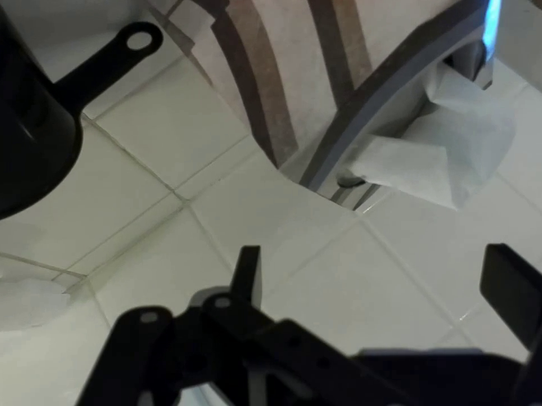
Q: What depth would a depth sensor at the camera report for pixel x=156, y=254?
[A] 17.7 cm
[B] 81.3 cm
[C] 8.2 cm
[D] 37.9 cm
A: D
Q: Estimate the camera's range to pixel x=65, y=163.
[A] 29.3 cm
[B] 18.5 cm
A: B
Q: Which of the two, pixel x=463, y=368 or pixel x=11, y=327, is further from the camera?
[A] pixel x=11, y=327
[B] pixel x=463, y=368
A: A
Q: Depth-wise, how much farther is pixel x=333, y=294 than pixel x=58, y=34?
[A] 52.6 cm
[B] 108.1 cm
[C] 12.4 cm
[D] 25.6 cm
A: C
